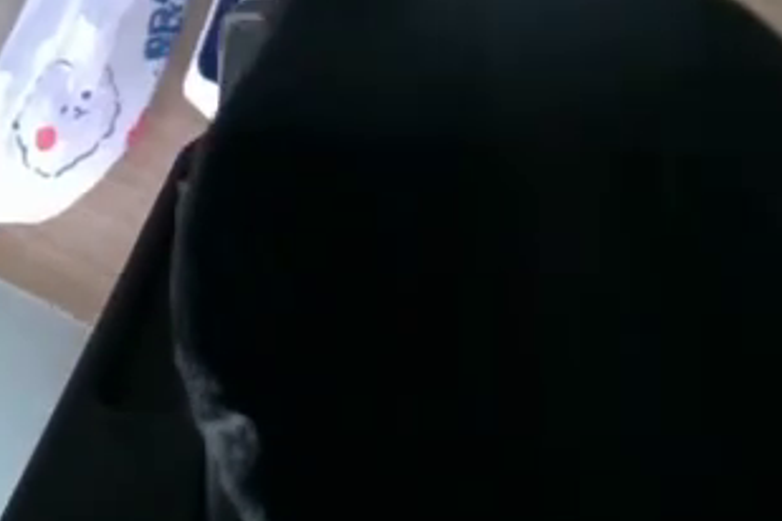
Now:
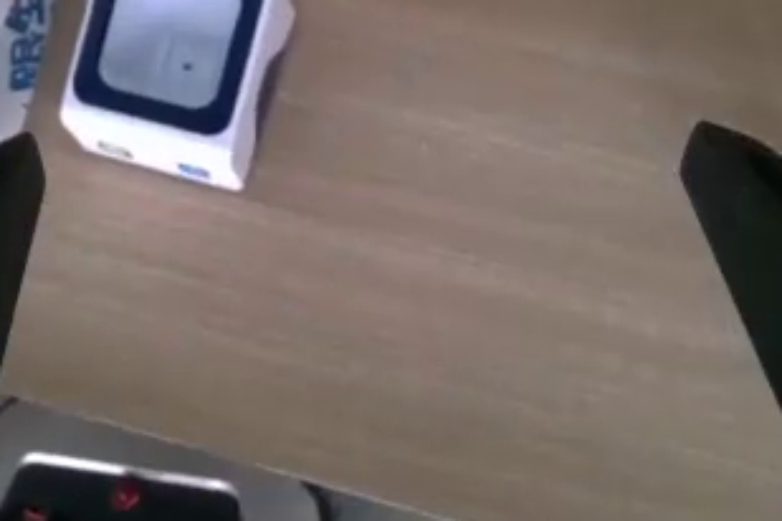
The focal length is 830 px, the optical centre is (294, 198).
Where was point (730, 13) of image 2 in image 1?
out of view
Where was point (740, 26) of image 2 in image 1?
out of view
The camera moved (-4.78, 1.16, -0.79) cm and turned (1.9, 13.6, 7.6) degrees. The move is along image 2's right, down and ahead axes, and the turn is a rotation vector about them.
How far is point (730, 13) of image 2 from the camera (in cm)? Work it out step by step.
Same point in image 1: out of view, so can't triangulate
Depth: about 43.8 cm
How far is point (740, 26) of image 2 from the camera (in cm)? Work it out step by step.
Same point in image 1: out of view, so can't triangulate
Depth: about 43.7 cm
